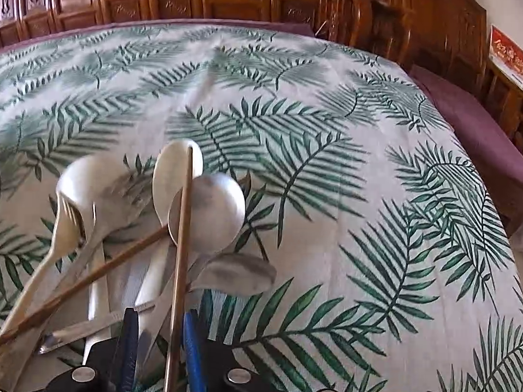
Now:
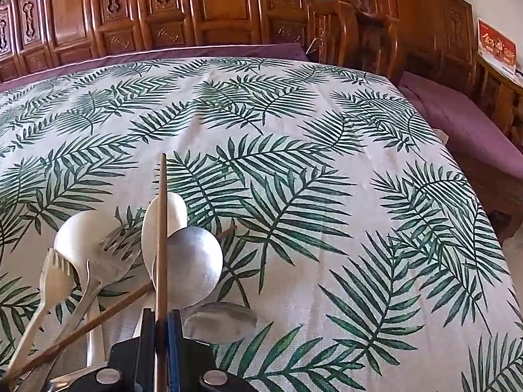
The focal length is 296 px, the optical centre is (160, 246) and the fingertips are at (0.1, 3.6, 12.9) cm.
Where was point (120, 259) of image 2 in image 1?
[130, 204]
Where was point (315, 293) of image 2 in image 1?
[335, 251]
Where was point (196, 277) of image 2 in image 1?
[218, 223]
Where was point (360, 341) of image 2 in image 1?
[380, 305]
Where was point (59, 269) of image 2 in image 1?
[63, 214]
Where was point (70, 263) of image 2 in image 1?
[74, 207]
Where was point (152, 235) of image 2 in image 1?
[165, 181]
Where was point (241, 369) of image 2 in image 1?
[260, 325]
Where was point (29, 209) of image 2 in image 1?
[30, 158]
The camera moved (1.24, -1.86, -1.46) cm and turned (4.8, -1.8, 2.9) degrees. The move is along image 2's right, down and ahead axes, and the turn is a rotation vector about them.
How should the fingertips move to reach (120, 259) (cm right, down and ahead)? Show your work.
Same point in image 1: (130, 204)
Lens distortion: small
Without the rotation = (130, 204) rotated by (-4.8, 1.8, -2.9) degrees = (138, 230)
Parallax in y = 230 − 259 = -29 px
Pixels from centre = 230 − 246 = -16 px
Depth = (focal length × move down − pixels from centre × move ahead) / parallax = (296 × (-1.86) − (-16) × (-1.46)) / (-29) = (-550.56 − 23.36) / (-29) = -573.92 / (-29) = 19.8 cm
Right of the camera = (x − centre x) × depth / focal length = (120 − 160) × 19.8 / 296 = -2.7 cm
Down from the camera = (y − centre y) × depth / focal length = (259 − 246) × 19.8 / 296 = 0.9 cm
Offset = (right, down, depth) − fingertips = (-2.7, 0.9, 19.8) − (0.1, 3.6, 12.9) = (-2.8, -2.7, 6.9) cm
Between the fingers? no
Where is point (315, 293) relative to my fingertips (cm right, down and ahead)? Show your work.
Same point in image 1: (335, 251)
Lens distortion: too large to triangulate
Depth ≈ 16.6 cm
Right of the camera ≈ 9.8 cm
Down from the camera ≈ 2.9 cm
Offset = (right, down, depth) − fingertips = (9.8, 2.9, 16.6) − (0.1, 3.6, 12.9) = (9.7, -0.7, 3.7) cm
Between the fingers? no
